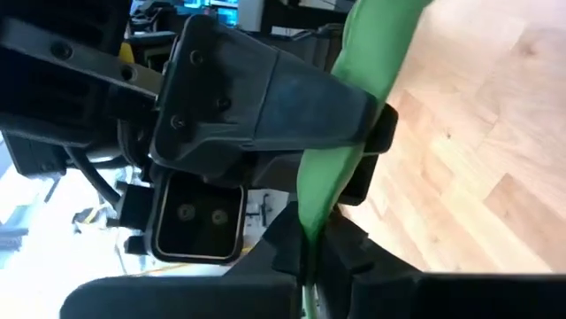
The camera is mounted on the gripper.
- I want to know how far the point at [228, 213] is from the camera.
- around 0.161 metres
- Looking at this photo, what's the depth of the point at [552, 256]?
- around 0.284 metres
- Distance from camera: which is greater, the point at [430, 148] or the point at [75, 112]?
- the point at [430, 148]
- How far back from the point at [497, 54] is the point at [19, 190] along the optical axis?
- around 2.434 metres
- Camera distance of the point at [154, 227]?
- around 0.143 metres
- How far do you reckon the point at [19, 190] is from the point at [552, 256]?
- around 3.789 metres
